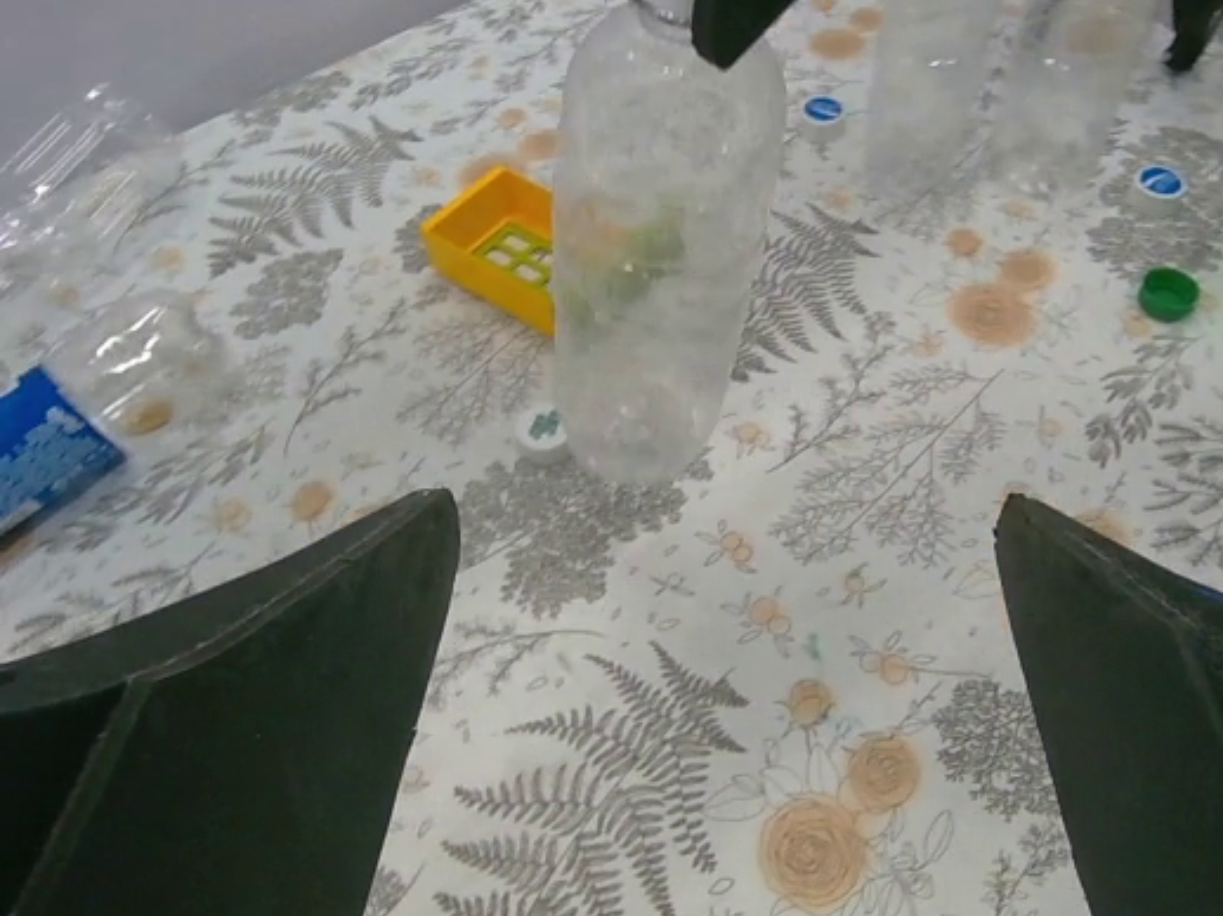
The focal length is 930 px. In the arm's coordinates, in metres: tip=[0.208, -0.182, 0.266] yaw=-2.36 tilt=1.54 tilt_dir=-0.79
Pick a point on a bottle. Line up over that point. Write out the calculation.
Bottle: pixel (669, 166)
Going straight down, the gripper lands at: (730, 862)
Offset right in the image ~ -0.018 m
Offset up in the image ~ 0.125 m
Image right, in the arm's axes = (cos(yaw), sin(yaw)) = (cos(-2.36), sin(-2.36)) = (-0.710, -0.704)
Image up, in the arm's axes = (-sin(yaw), cos(yaw)) = (0.704, -0.710)
Move = offset right * image right + offset up * image up = -0.018 * (-0.710, -0.704) + 0.125 * (0.704, -0.710) = (0.101, -0.076) m
Goal = tip + move = (0.208, -0.182) + (0.101, -0.076) = (0.309, -0.258) m
Length of the move = sqrt(0.101**2 + (-0.076)**2) = 0.126 m
Lined up before the move (within 0.02 m)? 0.126 >= 0.02, so no
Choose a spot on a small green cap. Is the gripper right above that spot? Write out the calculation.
Small green cap: pixel (1167, 296)
Going straight down, the gripper lands at: (730, 862)
Offset right in the image ~ 0.235 m
Offset up in the image ~ 0.282 m
Image right, in the arm's axes = (cos(yaw), sin(yaw)) = (cos(-2.36), sin(-2.36)) = (-0.710, -0.704)
Image up, in the arm's axes = (-sin(yaw), cos(yaw)) = (0.704, -0.710)
Move = offset right * image right + offset up * image up = 0.235 * (-0.710, -0.704) + 0.282 * (0.704, -0.710) = (0.032, -0.366) m
Goal = tip + move = (0.208, -0.182) + (0.032, -0.366) = (0.240, -0.548) m
Length of the move = sqrt(0.032**2 + (-0.366)**2) = 0.367 m
Lined up (within 0.02 m)? 0.367 >= 0.02, so no
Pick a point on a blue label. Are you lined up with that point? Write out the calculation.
Blue label: pixel (55, 454)
Going straight down, the gripper lands at: (730, 862)
Offset right in the image ~ -0.303 m
Offset up in the image ~ 0.153 m
Image right, in the arm's axes = (cos(yaw), sin(yaw)) = (cos(-2.36), sin(-2.36)) = (-0.710, -0.704)
Image up, in the arm's axes = (-sin(yaw), cos(yaw)) = (0.704, -0.710)
Move = offset right * image right + offset up * image up = -0.303 * (-0.710, -0.704) + 0.153 * (0.704, -0.710) = (0.323, 0.105) m
Goal = tip + move = (0.208, -0.182) + (0.323, 0.105) = (0.531, -0.077) m
Length of the move = sqrt(0.323**2 + 0.105**2) = 0.340 m
Lined up (within 0.02 m)? 0.340 >= 0.02, so no
